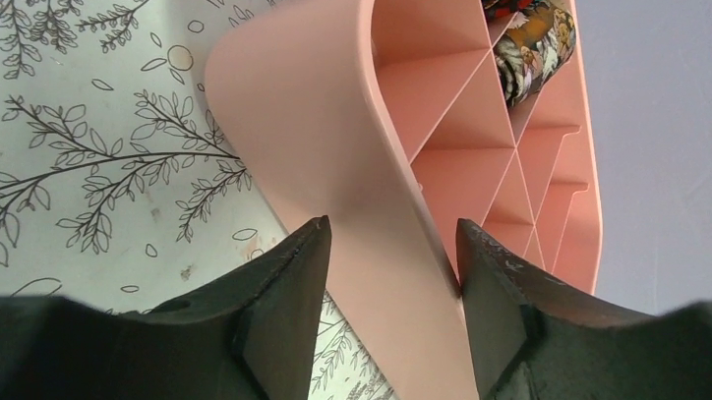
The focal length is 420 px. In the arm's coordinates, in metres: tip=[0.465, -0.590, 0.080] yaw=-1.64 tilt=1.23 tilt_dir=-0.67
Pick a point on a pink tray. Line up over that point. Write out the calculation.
Pink tray: pixel (376, 138)
Spot straight below the gripper: (273, 217)
Gap right in the picture ≈ -0.038 m (measured in the arm's xy plane; from this camera angle, the point appears right of the landing spot)
Gap up in the picture ≈ 0.026 m
Picture right, in the arm's axes = (cos(yaw), sin(yaw)) = (cos(-1.64), sin(-1.64)) = (-0.069, -0.998)
Picture up, in the arm's axes = (-sin(yaw), cos(yaw)) = (0.998, -0.069)
Move = gap right × picture right + gap up × picture up = -0.038 × (-0.069, -0.998) + 0.026 × (0.998, -0.069) = (0.029, 0.036) m
New position = tip + move = (0.465, -0.590) + (0.029, 0.036) = (0.494, -0.554) m
Length of the move = √(0.029² + 0.036²) = 0.046 m
Lined up already (within 0.02 m)? 0.046 ≥ 0.02, so no
